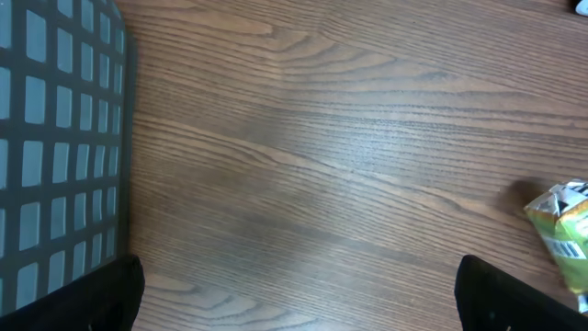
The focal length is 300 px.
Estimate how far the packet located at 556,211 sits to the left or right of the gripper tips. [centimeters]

Right: 22.9 cm.

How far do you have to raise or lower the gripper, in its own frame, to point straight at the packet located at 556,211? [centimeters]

Down: 7.7 cm.

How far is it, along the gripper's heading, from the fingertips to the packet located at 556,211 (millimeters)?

145 mm.

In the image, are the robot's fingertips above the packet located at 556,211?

No.

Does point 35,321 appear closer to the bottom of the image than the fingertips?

Yes.

